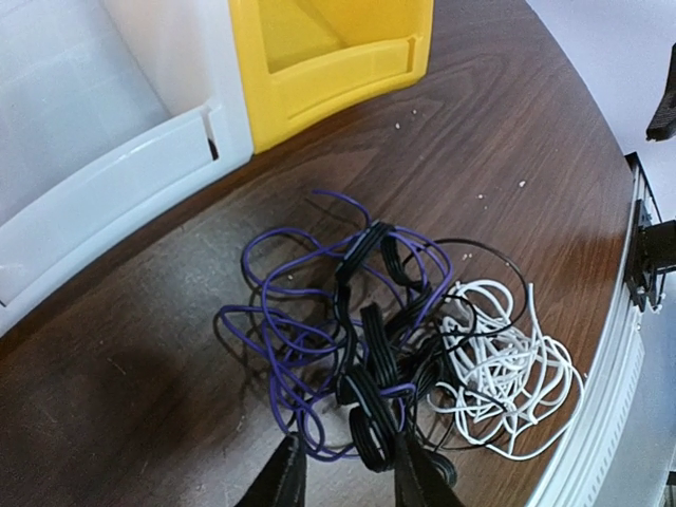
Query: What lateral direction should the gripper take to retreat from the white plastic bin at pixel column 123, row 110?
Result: right
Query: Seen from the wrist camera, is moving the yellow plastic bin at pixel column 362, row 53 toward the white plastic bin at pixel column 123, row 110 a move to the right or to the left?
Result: left
